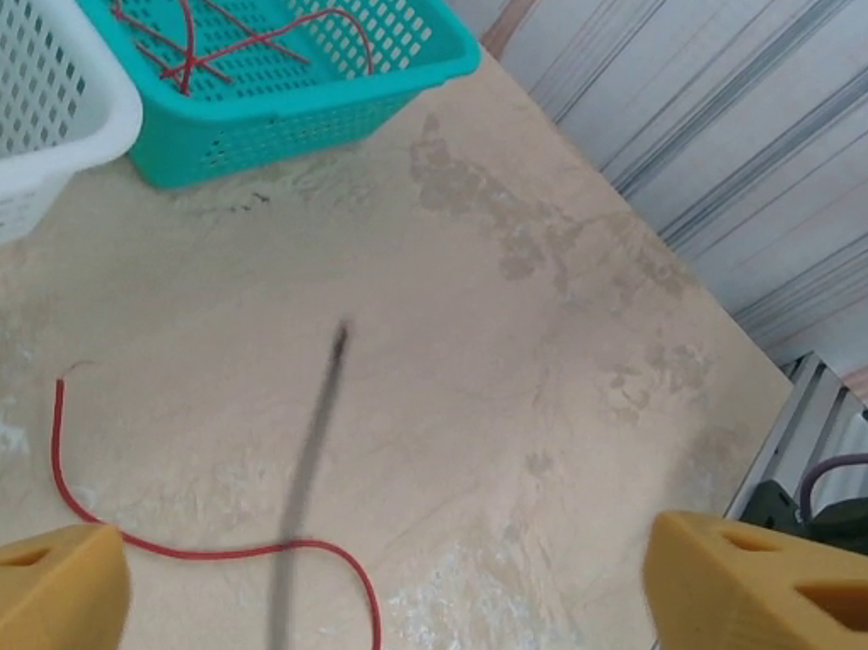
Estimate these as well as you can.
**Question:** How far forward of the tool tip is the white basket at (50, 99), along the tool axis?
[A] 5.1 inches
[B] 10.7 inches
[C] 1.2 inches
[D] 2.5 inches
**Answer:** B

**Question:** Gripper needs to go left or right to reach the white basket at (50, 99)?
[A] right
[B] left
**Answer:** B

